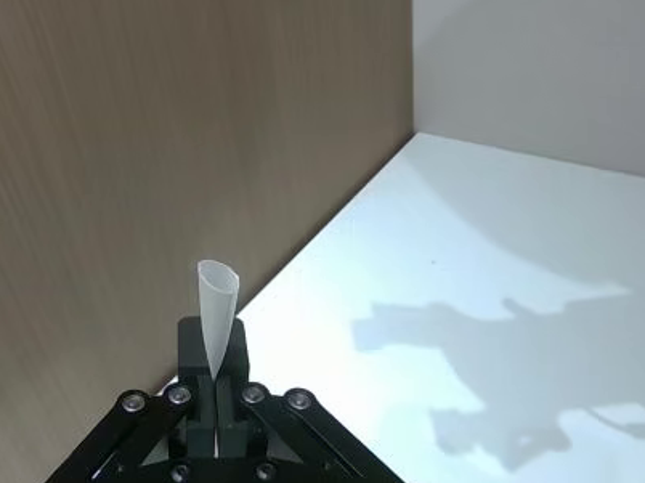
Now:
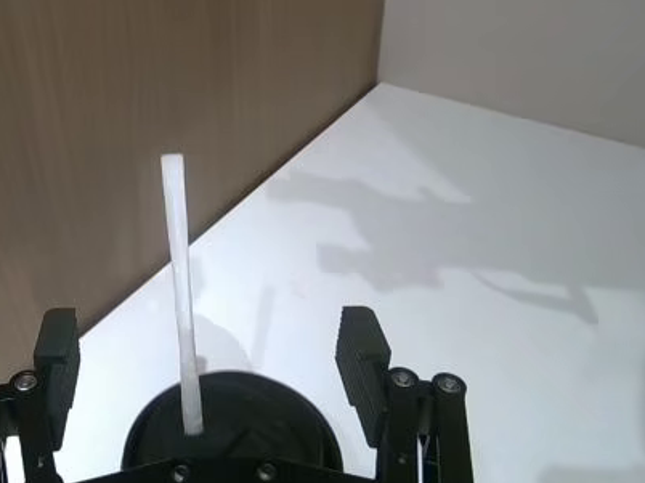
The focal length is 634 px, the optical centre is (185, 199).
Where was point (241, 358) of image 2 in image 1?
hidden
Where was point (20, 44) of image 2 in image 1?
[52, 178]
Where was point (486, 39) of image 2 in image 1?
[517, 89]
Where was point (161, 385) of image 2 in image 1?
hidden
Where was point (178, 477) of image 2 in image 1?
on the gripper
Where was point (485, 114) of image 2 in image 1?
[524, 161]
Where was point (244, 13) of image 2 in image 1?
[264, 104]
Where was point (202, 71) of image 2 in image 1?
[228, 163]
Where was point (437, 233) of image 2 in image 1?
[474, 295]
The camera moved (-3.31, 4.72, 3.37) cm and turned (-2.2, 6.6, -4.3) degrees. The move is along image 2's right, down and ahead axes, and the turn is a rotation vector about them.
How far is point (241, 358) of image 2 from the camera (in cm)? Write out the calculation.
Match in image 1: hidden, so can't triangulate
Depth ≈ 42.4 cm
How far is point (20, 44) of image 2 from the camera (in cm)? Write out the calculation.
Match in image 1: (52, 178)
Lens distortion: small
Corrected for the turn = (52, 178) rotated by (2.2, -6.6, 4.3) degrees = (-24, 139)
Shift in y = 139 - 44 = 95 px
Pixels from centre = 139 - 199 = -60 px
Depth = (focal length · move down - pixels from centre · move ahead) / shift = (634 · 4.72 - (-60) · 3.37) / 95 = (2992.48 - (-202.2)) / 95 = 3194.68 / 95 = 33.6 cm
